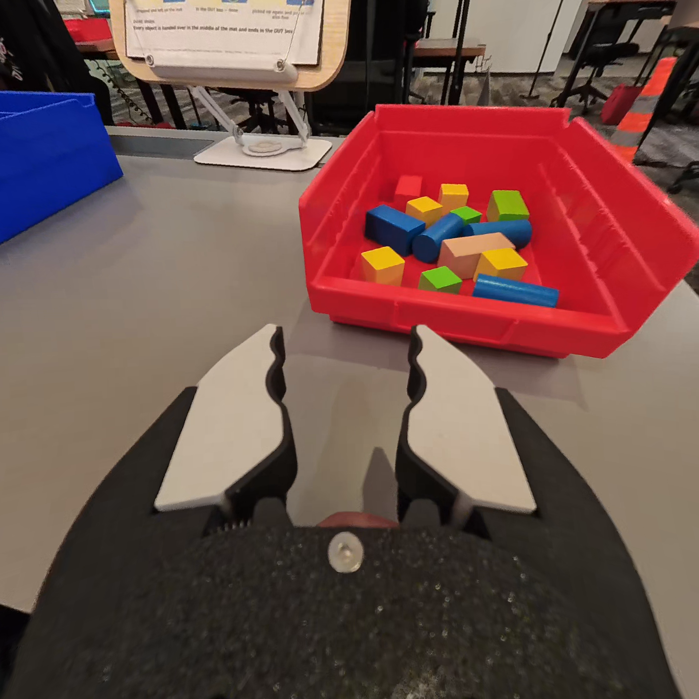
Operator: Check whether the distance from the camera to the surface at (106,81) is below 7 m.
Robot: yes
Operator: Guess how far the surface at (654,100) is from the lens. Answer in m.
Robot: 1.22 m
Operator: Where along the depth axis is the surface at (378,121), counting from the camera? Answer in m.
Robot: 0.36 m
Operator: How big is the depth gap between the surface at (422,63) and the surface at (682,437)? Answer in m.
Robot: 1.68 m
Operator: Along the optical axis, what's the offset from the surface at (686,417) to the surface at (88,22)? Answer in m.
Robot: 1.91 m
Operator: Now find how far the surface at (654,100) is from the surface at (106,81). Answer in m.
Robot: 5.05 m
